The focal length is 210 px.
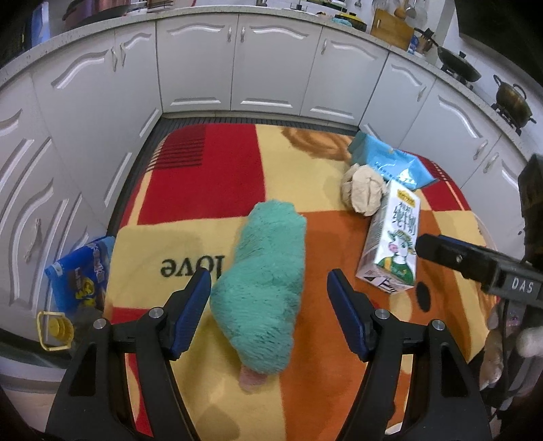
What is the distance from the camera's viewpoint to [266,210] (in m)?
0.169

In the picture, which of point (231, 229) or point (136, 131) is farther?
point (136, 131)

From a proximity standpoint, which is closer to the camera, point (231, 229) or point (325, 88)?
point (231, 229)

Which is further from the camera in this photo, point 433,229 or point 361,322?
point 433,229

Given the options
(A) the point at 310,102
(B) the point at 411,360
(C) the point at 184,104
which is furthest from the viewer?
(A) the point at 310,102

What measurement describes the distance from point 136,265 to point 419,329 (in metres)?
0.202

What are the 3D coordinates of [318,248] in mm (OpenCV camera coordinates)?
(47, 24, 191)

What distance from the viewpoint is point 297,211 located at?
0.694 ft

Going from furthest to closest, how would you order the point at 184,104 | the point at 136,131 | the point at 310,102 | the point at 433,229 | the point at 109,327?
the point at 310,102
the point at 184,104
the point at 136,131
the point at 433,229
the point at 109,327

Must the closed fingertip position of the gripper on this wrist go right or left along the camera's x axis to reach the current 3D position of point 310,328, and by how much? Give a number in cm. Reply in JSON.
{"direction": "right", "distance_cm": 3.3}

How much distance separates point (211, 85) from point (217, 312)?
1301 mm

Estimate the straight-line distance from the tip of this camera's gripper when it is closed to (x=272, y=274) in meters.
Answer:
0.006

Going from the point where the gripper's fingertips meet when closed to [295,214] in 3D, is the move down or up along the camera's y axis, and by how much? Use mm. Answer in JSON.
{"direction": "up", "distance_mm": 41}

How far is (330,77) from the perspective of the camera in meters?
1.030

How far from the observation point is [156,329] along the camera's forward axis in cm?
6.4

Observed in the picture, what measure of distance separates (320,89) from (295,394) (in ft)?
4.663

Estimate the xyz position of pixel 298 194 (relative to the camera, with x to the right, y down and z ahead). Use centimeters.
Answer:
(3.2, -3.0, 22.5)

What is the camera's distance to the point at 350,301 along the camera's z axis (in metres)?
0.084

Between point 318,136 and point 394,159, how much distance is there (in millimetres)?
132

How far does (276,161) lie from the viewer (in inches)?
9.88

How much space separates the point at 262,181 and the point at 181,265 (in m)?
0.124

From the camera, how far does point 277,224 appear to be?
156 millimetres

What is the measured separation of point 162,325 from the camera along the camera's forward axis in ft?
0.222

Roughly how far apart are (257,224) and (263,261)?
37 millimetres

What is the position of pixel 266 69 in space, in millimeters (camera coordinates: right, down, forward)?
(-13, -888, 976)

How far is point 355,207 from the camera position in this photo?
19.5cm

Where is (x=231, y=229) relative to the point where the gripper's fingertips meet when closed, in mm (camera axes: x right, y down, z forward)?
(-33, -28, 59)
